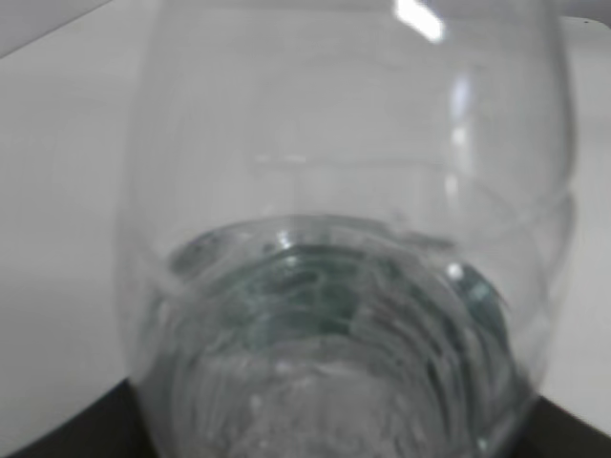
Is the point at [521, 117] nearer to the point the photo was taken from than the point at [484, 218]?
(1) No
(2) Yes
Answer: (1)
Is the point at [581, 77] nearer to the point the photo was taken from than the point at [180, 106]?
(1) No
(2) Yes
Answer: (1)
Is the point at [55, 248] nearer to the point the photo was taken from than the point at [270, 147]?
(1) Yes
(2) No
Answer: (1)
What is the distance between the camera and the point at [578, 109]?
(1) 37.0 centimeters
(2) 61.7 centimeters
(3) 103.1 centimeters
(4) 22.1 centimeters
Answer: (1)
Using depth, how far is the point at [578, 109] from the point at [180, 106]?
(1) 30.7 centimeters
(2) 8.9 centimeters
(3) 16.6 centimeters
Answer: (1)
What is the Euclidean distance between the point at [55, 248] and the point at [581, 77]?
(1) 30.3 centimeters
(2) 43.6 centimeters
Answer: (2)
